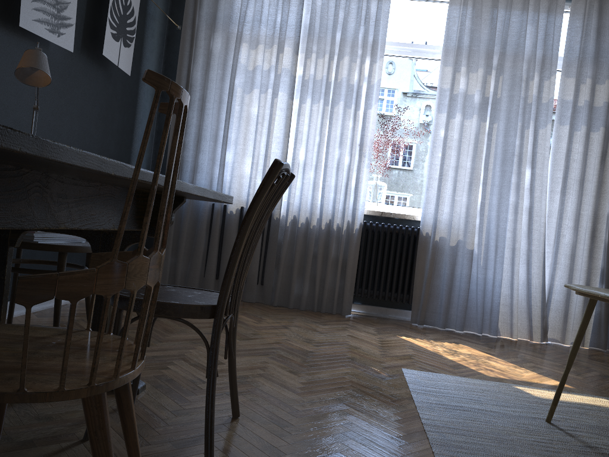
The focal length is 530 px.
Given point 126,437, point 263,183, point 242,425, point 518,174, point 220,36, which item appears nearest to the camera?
point 126,437

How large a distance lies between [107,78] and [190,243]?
137 cm

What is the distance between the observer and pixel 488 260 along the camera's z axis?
396 centimetres

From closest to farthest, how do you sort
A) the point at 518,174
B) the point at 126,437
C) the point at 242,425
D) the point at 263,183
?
the point at 126,437
the point at 263,183
the point at 242,425
the point at 518,174

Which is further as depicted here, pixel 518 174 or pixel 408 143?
pixel 408 143

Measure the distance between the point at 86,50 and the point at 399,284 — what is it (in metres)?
2.68

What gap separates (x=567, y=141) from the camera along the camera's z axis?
12.9 feet

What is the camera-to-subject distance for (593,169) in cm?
389

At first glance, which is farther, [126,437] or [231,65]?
[231,65]

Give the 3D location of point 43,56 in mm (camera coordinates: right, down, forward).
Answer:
(-924, -638, 1869)

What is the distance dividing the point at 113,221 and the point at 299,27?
2994 millimetres

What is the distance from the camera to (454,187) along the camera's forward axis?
3.98 meters

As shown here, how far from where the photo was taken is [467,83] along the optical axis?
13.0 feet

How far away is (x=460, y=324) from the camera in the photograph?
155 inches

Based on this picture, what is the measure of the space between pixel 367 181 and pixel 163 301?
9.45 feet

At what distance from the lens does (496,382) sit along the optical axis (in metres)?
2.55

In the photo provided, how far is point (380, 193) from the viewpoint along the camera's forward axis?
4.20 m

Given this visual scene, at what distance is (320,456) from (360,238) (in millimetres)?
2681

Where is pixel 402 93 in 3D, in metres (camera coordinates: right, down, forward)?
(0.82, -1.20, 4.41)

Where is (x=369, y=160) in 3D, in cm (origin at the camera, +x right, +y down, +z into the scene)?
(50, -59, 407)

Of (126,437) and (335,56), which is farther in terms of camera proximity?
(335,56)

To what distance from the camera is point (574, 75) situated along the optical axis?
154 inches

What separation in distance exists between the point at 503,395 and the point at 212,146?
9.17ft
